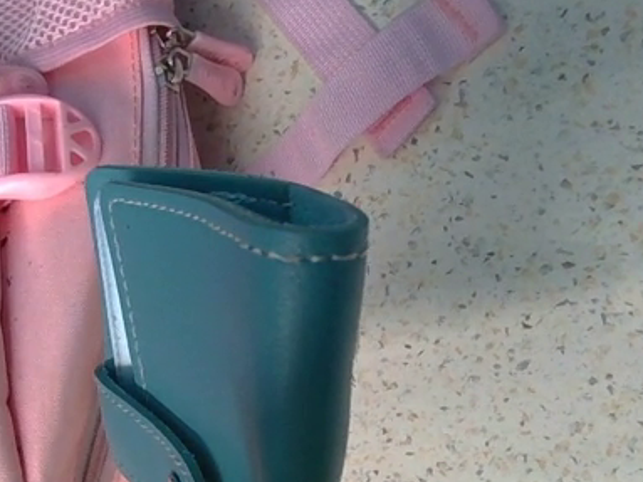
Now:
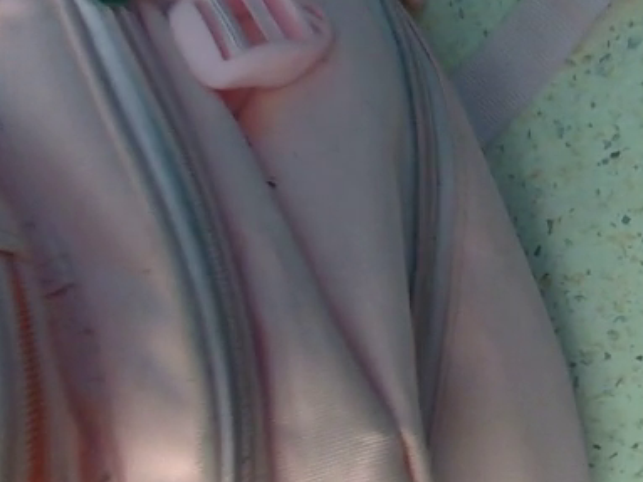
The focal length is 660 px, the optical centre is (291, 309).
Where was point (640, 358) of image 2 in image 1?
[434, 262]
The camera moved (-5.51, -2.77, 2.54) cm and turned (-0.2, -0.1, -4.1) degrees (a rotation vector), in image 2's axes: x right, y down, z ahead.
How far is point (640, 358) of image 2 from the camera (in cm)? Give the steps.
In image 1: (434, 262)
Lens distortion: small
With the camera's turn undone = (434, 262) rotated by (0.2, 0.1, 4.1) degrees = (438, 270)
Parallax in x = 438 - 640 = -202 px
Pixels from centre = 438 - 291 = 147 px
Depth = (focal length · move right - pixels from centre · move ahead) / parallax = (660 · (-5.51) - 147 · 2.54) / (-202) = (-3636.6 - 373.38) / (-202) = -4009.98 / (-202) = 19.9 cm
